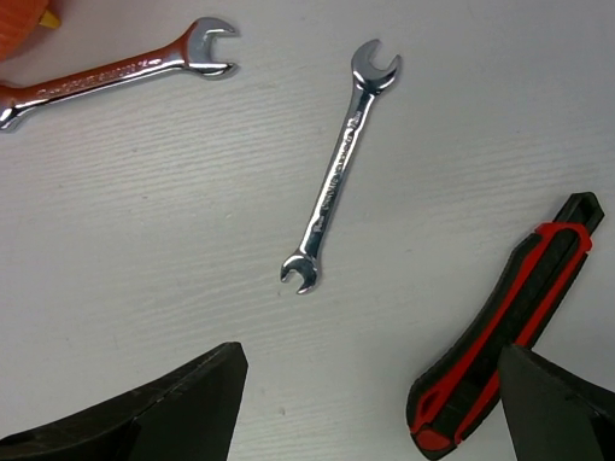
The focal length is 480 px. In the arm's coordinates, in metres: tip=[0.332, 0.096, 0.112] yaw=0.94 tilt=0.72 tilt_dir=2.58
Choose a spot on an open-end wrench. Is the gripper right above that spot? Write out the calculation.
Open-end wrench: at (370, 81)
Where the gripper would land: (383, 299)
Gap right in the image: about -0.007 m
Gap up in the image: about 0.113 m
Image right, in the arm's axes = (cos(yaw), sin(yaw)) = (cos(0.94), sin(0.94)) = (0.590, 0.808)
Image up, in the arm's axes = (-sin(yaw), cos(yaw)) = (-0.808, 0.590)
Move = gap right * image right + gap up * image up = -0.007 * (0.590, 0.808) + 0.113 * (-0.808, 0.590) = (-0.095, 0.061) m
New position = tip + move = (0.332, 0.096) + (-0.095, 0.061) = (0.237, 0.157) m
Distance to move = sqrt((-0.095)^2 + 0.061^2) = 0.113 m
Lined up (within 0.02 m)? 0.113 >= 0.02, so no
